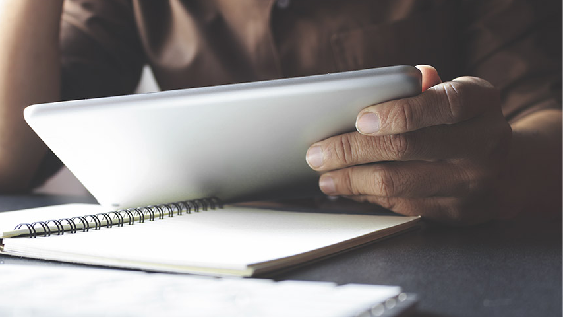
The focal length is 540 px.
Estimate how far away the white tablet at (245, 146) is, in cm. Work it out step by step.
Endpoints: (26, 124), (420, 81)
Physical size ≈ 31.9 cm
Size in pixels = sqrt((420 - 26)^2 + (124 - 81)^2) = 396 px
Depth = focal length * physical size / size in pixels = 540 * 31.9 / 396 = 43.5 cm
